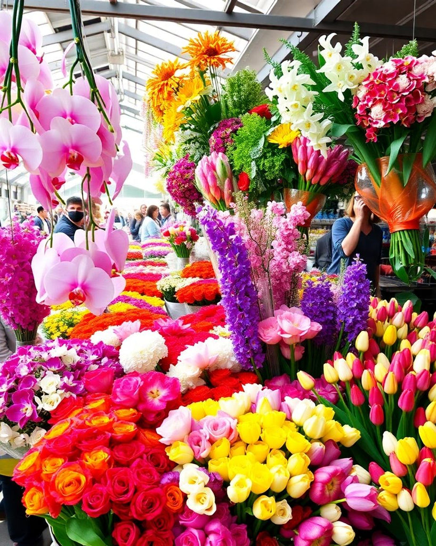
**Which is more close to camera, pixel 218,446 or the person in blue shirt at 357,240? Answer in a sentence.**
Comparing how far pixel 218,446 and the person in blue shirt at 357,240 are from the camera, the nearer is pixel 218,446.

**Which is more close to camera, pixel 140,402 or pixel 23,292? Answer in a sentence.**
Comparing how far pixel 140,402 and pixel 23,292 are from the camera, the nearer is pixel 140,402.

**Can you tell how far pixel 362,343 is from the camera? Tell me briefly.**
The distance between the lens and pixel 362,343 is 2.44 metres.

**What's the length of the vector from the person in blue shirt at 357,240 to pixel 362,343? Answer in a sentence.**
Measured point to point, the person in blue shirt at 357,240 and pixel 362,343 are 2.19 metres apart.

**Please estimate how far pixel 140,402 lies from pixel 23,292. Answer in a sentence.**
Measured point to point, pixel 140,402 and pixel 23,292 are 0.79 metres apart.

